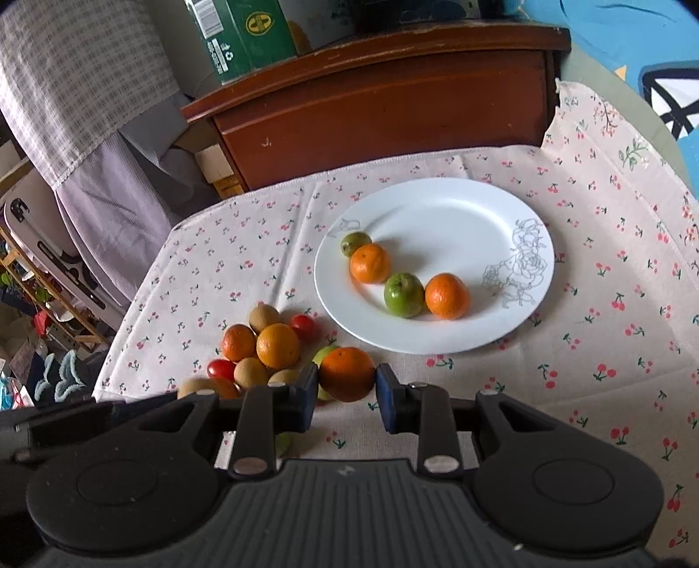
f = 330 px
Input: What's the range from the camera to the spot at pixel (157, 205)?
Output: 534 millimeters
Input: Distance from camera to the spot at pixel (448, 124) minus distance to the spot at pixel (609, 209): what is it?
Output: 115 millimeters
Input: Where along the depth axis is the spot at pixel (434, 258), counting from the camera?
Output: 265 millimeters
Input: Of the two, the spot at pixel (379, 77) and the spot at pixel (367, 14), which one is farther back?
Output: The spot at pixel (367, 14)
